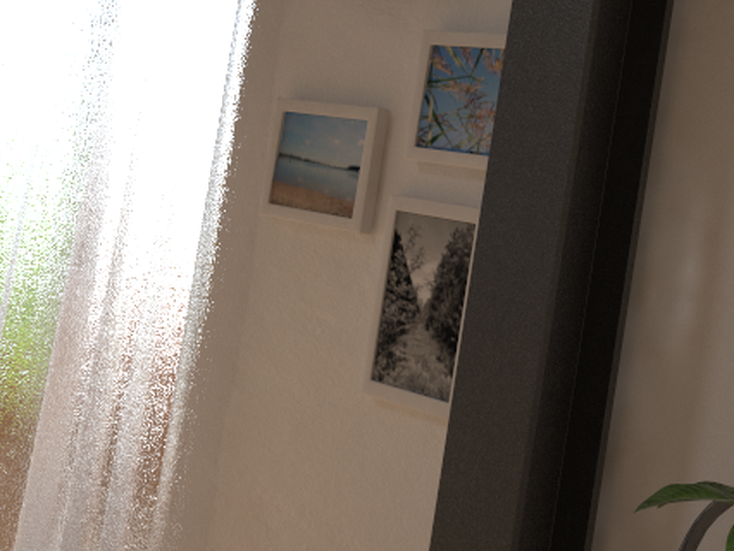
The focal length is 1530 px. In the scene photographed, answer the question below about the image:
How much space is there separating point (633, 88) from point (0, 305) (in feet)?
4.70

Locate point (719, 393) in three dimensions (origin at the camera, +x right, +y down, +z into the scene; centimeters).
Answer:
(40, 14, 172)

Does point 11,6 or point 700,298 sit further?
point 11,6

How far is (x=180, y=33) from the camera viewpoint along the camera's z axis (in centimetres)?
259

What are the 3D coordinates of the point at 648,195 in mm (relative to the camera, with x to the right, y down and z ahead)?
(340, -96, 1823)

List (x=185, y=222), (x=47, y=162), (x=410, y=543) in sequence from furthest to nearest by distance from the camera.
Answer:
(x=47, y=162) > (x=185, y=222) > (x=410, y=543)

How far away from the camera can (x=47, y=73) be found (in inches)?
108

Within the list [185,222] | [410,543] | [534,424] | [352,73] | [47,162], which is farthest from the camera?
[47,162]

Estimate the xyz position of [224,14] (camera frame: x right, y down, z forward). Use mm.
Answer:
(-230, -425, 2501)

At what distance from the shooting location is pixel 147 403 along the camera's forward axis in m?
2.53

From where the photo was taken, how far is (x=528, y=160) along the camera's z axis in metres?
1.74

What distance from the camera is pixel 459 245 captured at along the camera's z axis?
2.05 metres

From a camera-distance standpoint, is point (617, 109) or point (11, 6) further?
point (11, 6)

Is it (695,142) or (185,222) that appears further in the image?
(185,222)

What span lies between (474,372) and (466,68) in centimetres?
48

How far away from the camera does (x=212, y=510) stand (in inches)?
96.7

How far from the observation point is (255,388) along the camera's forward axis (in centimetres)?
241

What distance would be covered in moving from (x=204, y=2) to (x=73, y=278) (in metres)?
0.53

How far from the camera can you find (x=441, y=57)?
6.90 ft

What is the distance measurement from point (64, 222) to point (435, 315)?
0.93 m

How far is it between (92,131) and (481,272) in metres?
1.17

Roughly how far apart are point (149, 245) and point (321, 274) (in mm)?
432

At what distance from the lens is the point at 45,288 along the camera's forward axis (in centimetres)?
275
